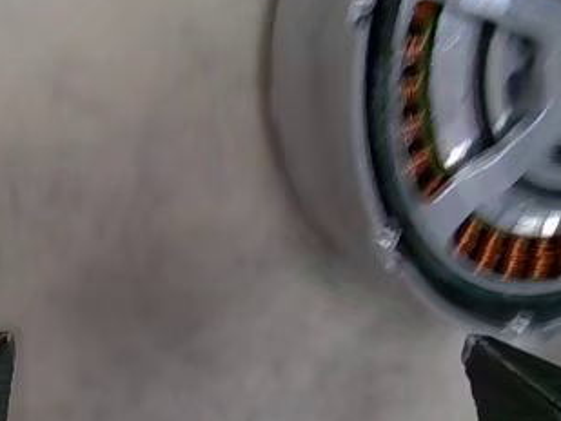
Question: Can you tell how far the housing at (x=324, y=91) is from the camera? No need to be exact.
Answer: Maybe 11 cm.

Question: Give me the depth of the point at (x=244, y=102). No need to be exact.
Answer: It's 12 cm away.

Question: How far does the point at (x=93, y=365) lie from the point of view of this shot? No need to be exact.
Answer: The camera is 11 cm from the point at (x=93, y=365).

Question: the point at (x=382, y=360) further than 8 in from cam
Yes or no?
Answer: No

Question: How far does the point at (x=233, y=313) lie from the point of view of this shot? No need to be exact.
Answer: Maybe 12 cm.

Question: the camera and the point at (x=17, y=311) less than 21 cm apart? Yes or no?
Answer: Yes

